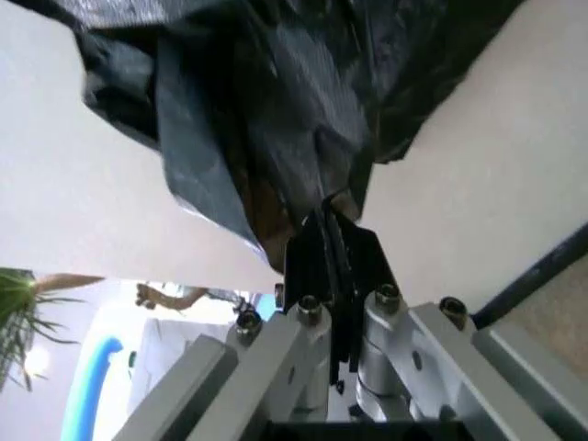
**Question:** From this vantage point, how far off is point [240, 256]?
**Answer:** 586 millimeters

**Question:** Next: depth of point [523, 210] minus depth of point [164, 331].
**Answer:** -724 millimeters

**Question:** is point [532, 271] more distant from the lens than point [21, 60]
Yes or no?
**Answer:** Yes

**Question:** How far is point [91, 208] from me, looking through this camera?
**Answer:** 491 millimeters

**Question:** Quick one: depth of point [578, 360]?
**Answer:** 529 millimeters

